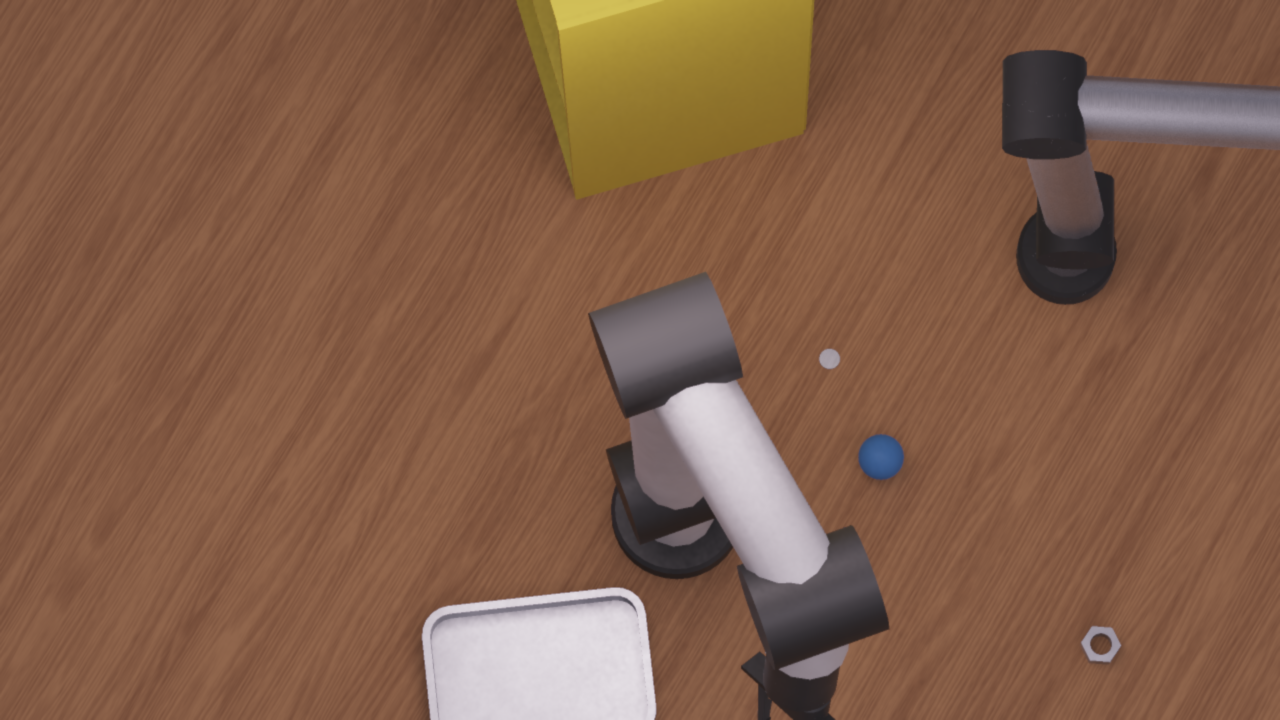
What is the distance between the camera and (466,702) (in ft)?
16.197

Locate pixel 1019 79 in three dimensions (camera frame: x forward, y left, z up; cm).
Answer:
(447.8, -32.1, 23.7)

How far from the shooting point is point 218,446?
4997 millimetres

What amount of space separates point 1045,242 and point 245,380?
0.771 metres

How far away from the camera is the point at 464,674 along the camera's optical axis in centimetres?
494.3

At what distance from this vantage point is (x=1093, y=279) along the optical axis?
4985 millimetres

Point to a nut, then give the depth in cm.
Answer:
[1094, 656], 492.4 cm

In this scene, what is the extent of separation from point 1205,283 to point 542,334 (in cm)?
63.0

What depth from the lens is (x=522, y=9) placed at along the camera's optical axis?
199.98 inches

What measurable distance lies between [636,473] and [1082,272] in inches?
20.52

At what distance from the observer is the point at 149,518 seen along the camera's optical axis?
4.982 metres

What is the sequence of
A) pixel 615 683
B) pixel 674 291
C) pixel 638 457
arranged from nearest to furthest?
1. pixel 674 291
2. pixel 638 457
3. pixel 615 683

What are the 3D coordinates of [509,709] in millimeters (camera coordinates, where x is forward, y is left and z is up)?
(4935, 122, -325)

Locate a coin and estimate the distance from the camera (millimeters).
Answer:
(829, 359), 5005 millimeters

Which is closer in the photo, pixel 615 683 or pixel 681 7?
pixel 681 7

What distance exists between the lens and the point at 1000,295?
5.019m

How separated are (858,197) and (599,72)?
0.476 meters

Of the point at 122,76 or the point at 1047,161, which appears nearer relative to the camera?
the point at 1047,161

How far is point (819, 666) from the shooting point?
4442mm
